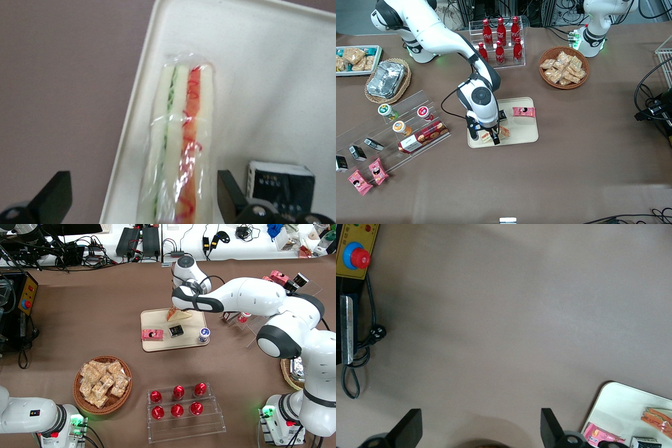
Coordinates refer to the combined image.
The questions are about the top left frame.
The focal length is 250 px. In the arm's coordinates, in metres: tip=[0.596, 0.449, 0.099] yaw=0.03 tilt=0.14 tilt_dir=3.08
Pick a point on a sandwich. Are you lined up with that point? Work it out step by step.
Sandwich: pixel (182, 151)
Where the gripper would land: (155, 152)
Error right in the image ≈ 0.020 m
Error up in the image ≈ 0.001 m
Image right, in the arm's axes = (cos(yaw), sin(yaw)) = (cos(0.03), sin(0.03)) = (1.000, 0.030)
Image up, in the arm's axes = (-sin(yaw), cos(yaw)) = (-0.030, 1.000)
Move = error right * image right + error up * image up = 0.020 * (1.000, 0.030) + 0.001 * (-0.030, 1.000) = (0.020, 0.002) m
Target = tip + move = (0.596, 0.449) + (0.020, 0.002) = (0.616, 0.451) m
Distance to move = sqrt(0.020^2 + 0.002^2) = 0.02010 m
Lined up (within 0.02 m)? 0.02010 >= 0.02, so no
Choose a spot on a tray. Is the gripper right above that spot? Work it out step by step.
Tray: pixel (262, 61)
Where the gripper would land: (155, 152)
Error right in the image ≈ 0.093 m
Error up in the image ≈ 0.065 m
Image right, in the arm's axes = (cos(yaw), sin(yaw)) = (cos(0.03), sin(0.03)) = (1.000, 0.030)
Image up, in the arm's axes = (-sin(yaw), cos(yaw)) = (-0.030, 1.000)
Move = error right * image right + error up * image up = 0.093 * (1.000, 0.030) + 0.065 * (-0.030, 1.000) = (0.091, 0.068) m
Target = tip + move = (0.596, 0.449) + (0.091, 0.068) = (0.687, 0.517) m
Distance to move = sqrt(0.091^2 + 0.068^2) = 0.114 m
Lined up (within 0.02 m)? 0.114 >= 0.02, so no
